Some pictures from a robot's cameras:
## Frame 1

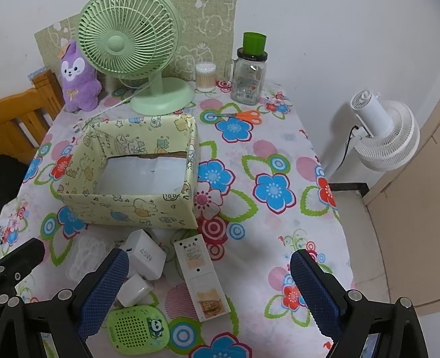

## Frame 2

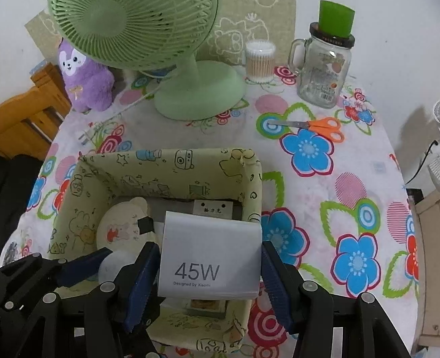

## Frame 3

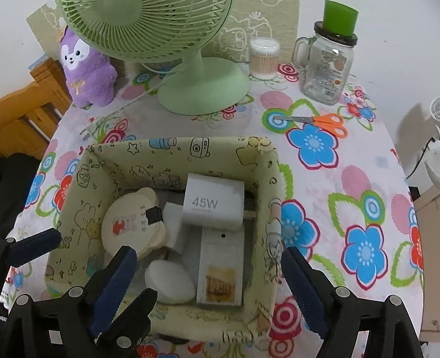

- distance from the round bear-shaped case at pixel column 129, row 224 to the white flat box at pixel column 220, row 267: 0.10 meters
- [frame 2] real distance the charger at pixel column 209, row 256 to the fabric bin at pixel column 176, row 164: 0.11 meters
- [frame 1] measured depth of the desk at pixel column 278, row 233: 0.32 meters
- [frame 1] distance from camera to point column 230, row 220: 0.33 meters
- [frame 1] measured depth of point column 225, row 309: 0.23 meters
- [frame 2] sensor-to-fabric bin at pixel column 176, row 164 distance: 0.19 meters
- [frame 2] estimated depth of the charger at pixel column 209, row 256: 0.10 meters
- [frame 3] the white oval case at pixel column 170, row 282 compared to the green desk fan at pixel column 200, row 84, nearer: The white oval case
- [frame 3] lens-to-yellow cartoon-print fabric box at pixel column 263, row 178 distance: 0.17 meters
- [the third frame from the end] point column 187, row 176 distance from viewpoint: 0.25 meters
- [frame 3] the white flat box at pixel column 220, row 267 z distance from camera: 0.19 meters
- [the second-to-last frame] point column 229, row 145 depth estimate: 0.30 meters
